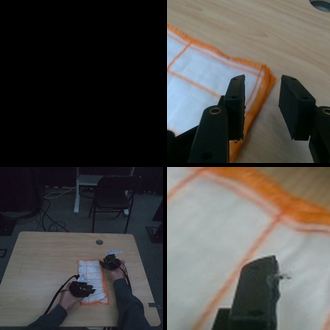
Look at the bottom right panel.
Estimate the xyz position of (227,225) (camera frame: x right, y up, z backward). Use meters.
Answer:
(-0.010, 0.011, -0.178)

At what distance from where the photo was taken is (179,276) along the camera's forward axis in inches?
6.23

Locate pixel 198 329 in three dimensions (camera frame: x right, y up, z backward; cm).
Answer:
(-2.0, -3.2, -14.6)

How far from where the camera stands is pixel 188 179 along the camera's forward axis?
19.0cm

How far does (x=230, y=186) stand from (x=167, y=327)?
0.081 meters

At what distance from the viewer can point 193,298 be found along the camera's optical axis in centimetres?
15.3

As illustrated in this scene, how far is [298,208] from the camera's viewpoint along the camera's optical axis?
18.8cm

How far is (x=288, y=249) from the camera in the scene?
17.3 centimetres

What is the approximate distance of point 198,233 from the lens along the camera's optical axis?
17.3cm

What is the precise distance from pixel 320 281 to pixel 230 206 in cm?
5.8

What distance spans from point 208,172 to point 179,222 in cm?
3.5

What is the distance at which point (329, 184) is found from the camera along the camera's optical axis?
204 mm

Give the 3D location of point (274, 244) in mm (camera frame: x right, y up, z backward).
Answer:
(13, 2, -174)

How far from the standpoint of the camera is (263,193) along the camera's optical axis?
19.1cm

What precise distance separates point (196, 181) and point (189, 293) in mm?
63

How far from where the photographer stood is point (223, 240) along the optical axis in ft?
0.565
